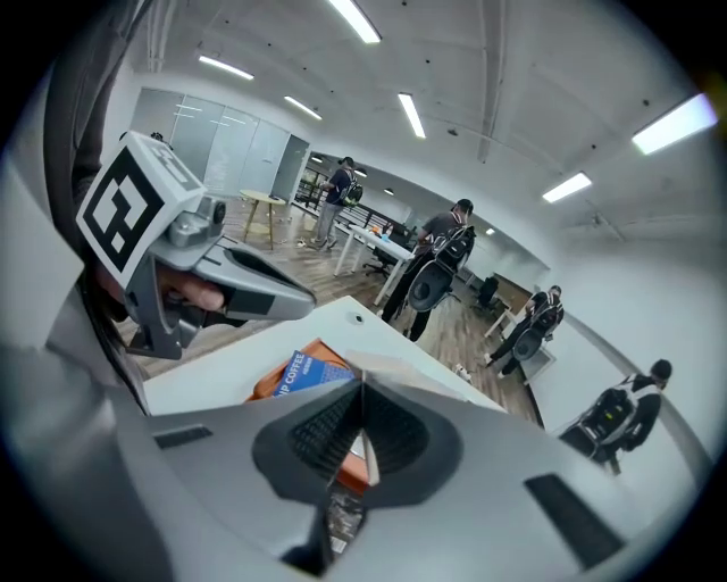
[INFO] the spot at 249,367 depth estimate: 261mm
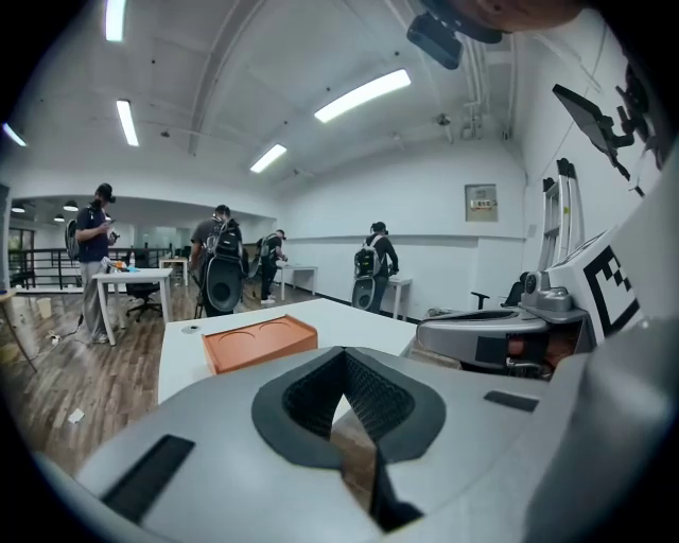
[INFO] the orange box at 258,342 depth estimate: 311mm
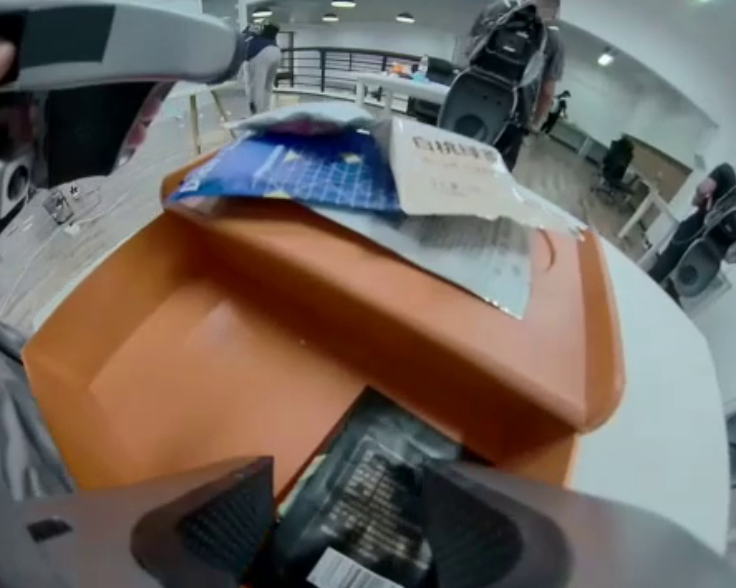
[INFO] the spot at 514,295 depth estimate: 95mm
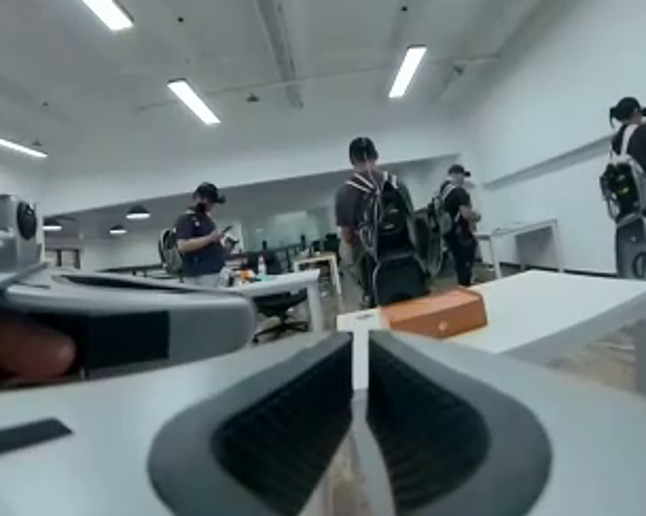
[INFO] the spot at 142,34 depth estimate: 2742mm
